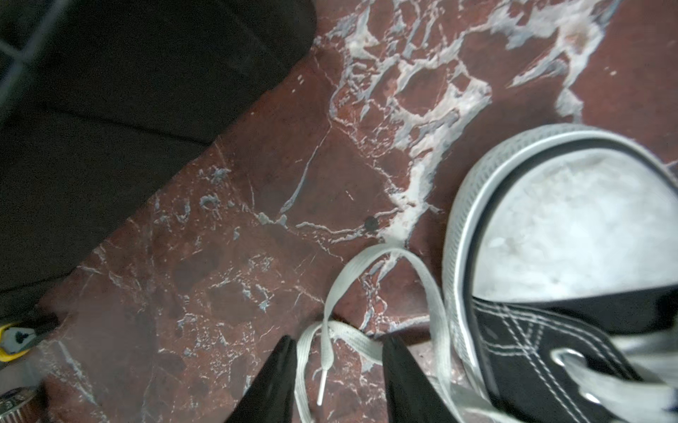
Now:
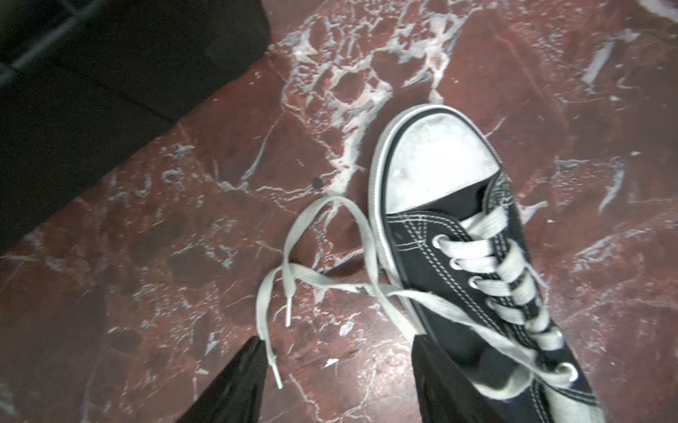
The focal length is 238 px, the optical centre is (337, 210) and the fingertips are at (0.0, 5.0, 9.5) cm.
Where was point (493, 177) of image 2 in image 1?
out of view
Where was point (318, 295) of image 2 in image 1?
[366, 362]
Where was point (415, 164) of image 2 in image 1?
[536, 236]
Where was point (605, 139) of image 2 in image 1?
out of view
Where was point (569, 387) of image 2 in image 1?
out of view
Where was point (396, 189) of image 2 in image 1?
[494, 266]
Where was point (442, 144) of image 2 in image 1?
[597, 208]
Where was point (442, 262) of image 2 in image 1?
[564, 384]
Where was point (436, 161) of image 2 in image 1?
[580, 236]
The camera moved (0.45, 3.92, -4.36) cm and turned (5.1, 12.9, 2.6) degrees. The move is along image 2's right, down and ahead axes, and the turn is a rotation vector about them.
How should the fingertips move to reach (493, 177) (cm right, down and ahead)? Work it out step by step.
Same point in image 1: out of view, so can't triangulate
Estimated depth ≈ 13.5 cm
Right of the camera = (x - centre x) · depth / focal length = (493 - 337) · 13.5 / 238 = 8.8 cm
Down from the camera = (y - centre y) · depth / focal length = (177 - 210) · 13.5 / 238 = -1.9 cm
From the fingertips = (right, down, depth) - fingertips = (8.8, -1.9, 13.5) - (0.0, 5.0, 9.5) = (8.8, -6.9, 4.0) cm
Would closing now pinch that exact spot? no
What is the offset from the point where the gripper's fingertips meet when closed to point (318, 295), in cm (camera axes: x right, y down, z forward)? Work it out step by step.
Same point in image 1: (366, 362)
Lens distortion: small
Corrected for the turn = (366, 362) rotated by (-5.1, -12.9, -2.6) degrees = (320, 392)
Disparity in y = 392 - 295 = 97 px
Pixels from centre = 392 - 210 = 182 px
Depth = (focal length · move down - pixels from centre · move ahead) / disparity = (238 · 3.92 - 182 · (-4.36)) / 97 = (932.96 - (-793.52)) / 97 = 1726.48 / 97 = 17.8 cm
Right of the camera ≈ -1.4 cm
Down from the camera ≈ 5.9 cm
From the fingertips = (right, down, depth) - fingertips = (-1.4, 5.9, 17.8) - (0.0, 5.0, 9.5) = (-1.4, 0.9, 8.3) cm
Would closing now pinch that exact spot? no
